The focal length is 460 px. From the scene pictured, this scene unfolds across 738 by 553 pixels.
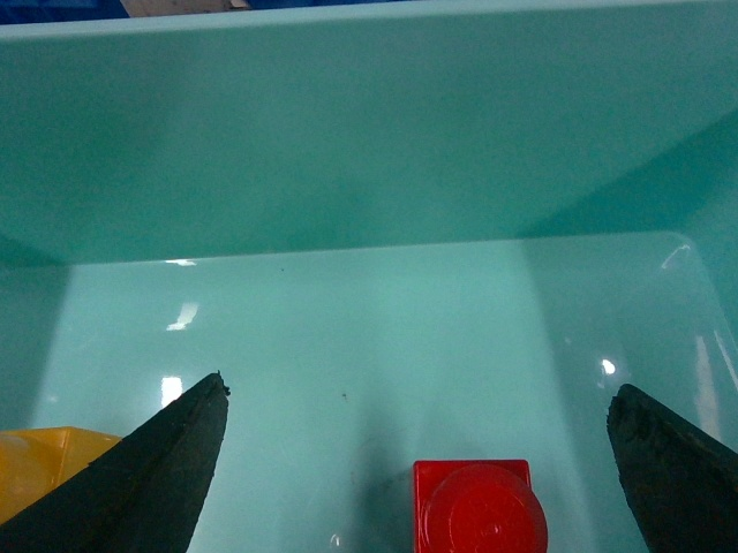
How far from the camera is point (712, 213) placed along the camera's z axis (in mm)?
174

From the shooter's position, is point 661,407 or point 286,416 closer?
point 661,407

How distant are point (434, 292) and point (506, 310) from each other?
29 millimetres

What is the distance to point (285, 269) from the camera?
19.0 centimetres

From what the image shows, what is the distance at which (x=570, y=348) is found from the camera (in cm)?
17.4

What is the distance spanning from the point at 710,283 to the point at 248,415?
184mm

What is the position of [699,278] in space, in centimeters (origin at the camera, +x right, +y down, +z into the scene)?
(12.9, -0.4, 18.3)

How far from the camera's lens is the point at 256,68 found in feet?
0.378

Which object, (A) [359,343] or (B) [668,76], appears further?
(A) [359,343]

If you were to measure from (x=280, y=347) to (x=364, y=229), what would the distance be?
56 millimetres

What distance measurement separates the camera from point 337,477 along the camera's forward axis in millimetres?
158

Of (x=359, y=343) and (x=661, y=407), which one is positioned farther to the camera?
(x=359, y=343)

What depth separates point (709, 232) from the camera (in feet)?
0.581

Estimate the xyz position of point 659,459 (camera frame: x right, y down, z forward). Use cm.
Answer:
(5.2, 3.1, 8.4)

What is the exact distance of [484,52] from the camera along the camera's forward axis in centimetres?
11.5

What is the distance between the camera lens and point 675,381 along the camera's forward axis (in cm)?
16.8

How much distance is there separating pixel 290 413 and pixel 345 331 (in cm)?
3.6
